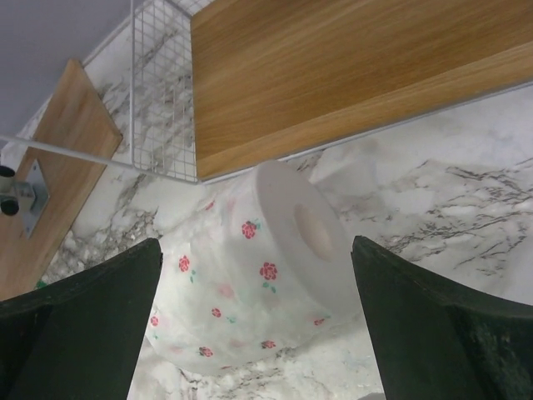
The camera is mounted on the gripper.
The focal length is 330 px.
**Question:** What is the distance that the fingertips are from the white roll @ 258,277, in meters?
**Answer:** 0.020

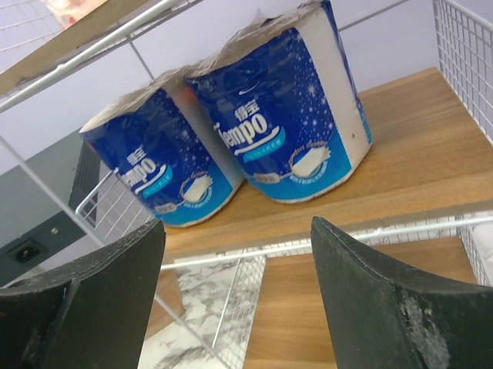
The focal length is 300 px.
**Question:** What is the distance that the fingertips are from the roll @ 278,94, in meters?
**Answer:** 0.085

